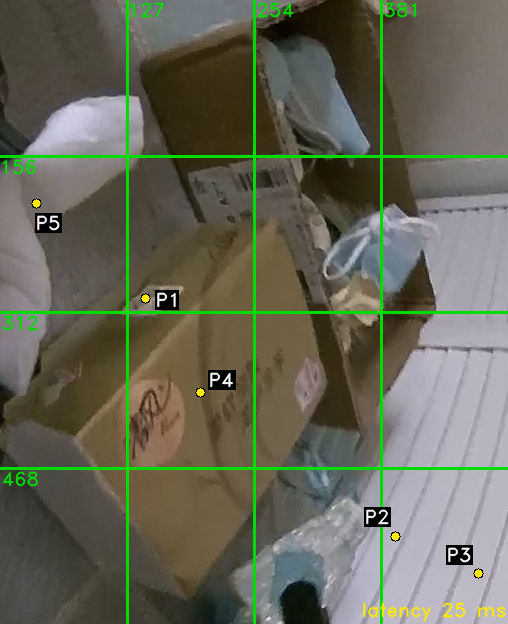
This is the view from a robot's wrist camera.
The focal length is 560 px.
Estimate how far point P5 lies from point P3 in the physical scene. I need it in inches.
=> 14.8 inches
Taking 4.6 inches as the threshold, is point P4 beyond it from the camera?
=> Yes
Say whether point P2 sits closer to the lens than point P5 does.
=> No
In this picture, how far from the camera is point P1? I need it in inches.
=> Depth: 8.4 inches.
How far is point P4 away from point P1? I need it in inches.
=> My estimate is 1.8 inches.
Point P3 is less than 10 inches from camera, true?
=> No
